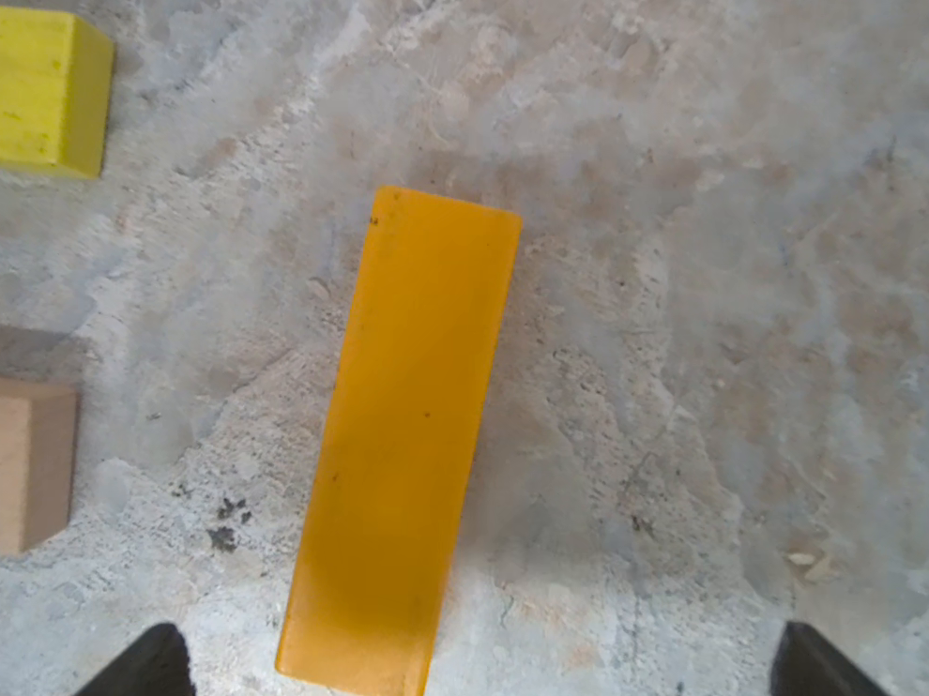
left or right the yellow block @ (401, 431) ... left
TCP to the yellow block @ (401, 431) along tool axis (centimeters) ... 3.6
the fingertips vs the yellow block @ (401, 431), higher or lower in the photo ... lower
